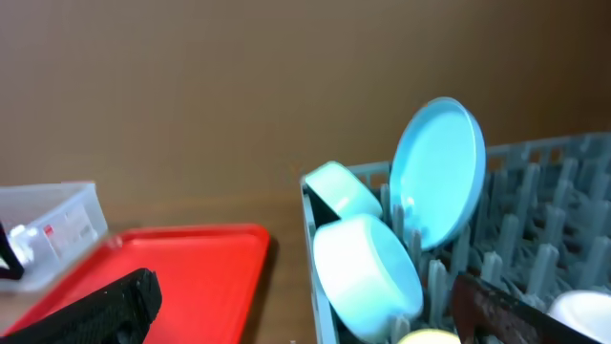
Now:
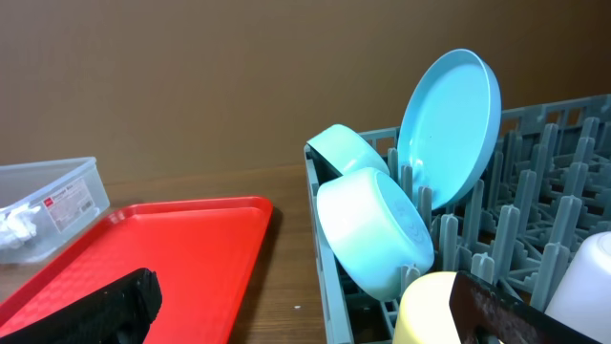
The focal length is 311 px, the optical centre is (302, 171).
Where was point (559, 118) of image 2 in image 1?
[541, 156]
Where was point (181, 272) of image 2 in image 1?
[180, 304]
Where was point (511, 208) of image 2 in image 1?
[494, 257]
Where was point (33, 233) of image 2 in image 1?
[31, 259]
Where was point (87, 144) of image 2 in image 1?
[86, 166]
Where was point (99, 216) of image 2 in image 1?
[97, 241]
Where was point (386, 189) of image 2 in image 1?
[378, 237]
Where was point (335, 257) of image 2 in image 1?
[330, 304]
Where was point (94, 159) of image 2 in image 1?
[93, 184]
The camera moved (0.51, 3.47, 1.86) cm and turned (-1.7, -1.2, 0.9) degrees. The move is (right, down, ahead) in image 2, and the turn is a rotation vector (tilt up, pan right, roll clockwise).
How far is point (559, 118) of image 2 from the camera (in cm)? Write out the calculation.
Same point in image 1: (541, 156)
Lens distortion: small
Without the rotation = (541, 156) rotated by (1.7, 1.2, -0.9) degrees = (552, 143)
Disparity in y = 143 - 118 = 25 px
Pixels from centre = 143 - 171 = -28 px
Depth = (focal length * move down - pixels from centre * move ahead) / disparity = (311 * 3.47 - (-28) * 1.86) / 25 = (1079.17 - (-52.08)) / 25 = 1131.25 / 25 = 45.2 cm
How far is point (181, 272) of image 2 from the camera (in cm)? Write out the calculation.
Same point in image 1: (180, 304)
Lens distortion: small
Without the rotation = (180, 304) rotated by (1.7, 1.2, -0.9) degrees = (191, 294)
Disparity in y = 294 - 272 = 22 px
Pixels from centre = 294 - 171 = 123 px
Depth = (focal length * move down - pixels from centre * move ahead) / disparity = (311 * 3.47 - 123 * 1.86) / 22 = (1079.17 - 228.78) / 22 = 850.39 / 22 = 38.7 cm
